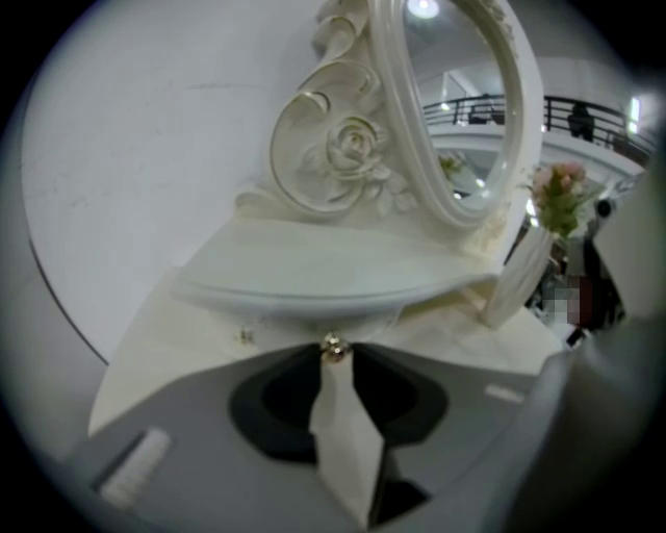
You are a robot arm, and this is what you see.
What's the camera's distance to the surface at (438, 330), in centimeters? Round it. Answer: approx. 20 centimeters
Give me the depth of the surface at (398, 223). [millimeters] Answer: approx. 225 millimeters
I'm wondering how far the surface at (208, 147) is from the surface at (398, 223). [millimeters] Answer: approx. 274 millimeters
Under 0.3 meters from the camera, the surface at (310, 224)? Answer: yes
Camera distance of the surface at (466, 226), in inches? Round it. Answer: approx. 10 inches
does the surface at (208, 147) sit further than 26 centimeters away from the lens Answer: no
